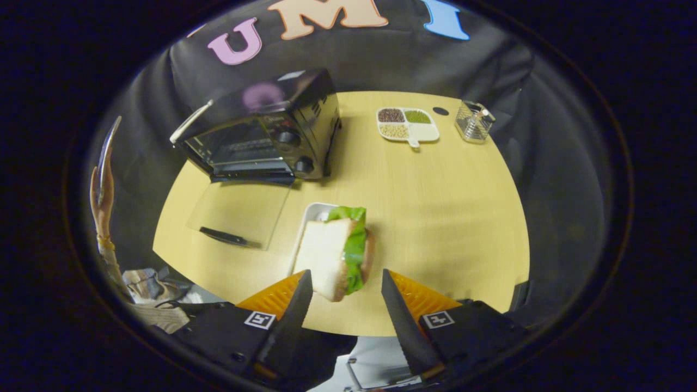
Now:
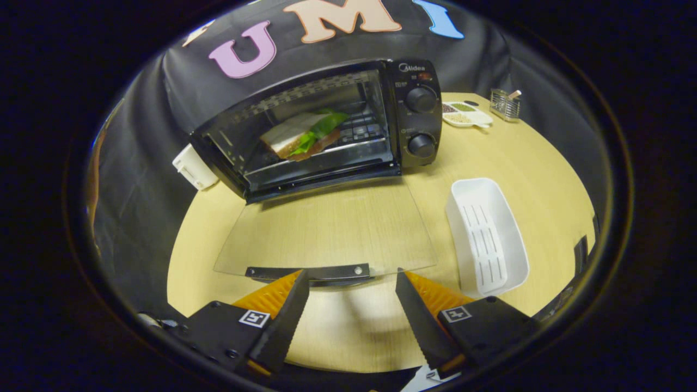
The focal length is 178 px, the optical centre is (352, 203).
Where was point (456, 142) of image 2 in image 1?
[371, 157]
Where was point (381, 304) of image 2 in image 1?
[255, 260]
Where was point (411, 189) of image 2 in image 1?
[303, 194]
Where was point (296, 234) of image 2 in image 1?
[231, 209]
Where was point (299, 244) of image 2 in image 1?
[231, 215]
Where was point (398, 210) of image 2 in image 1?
[284, 207]
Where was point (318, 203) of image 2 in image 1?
[247, 191]
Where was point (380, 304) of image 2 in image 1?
[255, 260]
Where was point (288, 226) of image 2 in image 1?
[230, 203]
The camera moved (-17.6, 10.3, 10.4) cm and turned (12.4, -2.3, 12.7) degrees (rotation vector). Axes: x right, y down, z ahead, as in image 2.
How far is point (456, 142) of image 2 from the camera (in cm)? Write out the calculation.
In image 1: (371, 157)
Lens distortion: too large to triangulate
Depth: about 30.8 cm
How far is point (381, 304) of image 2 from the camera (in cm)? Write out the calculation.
In image 1: (255, 260)
Lens distortion: too large to triangulate
Depth: about 16.8 cm
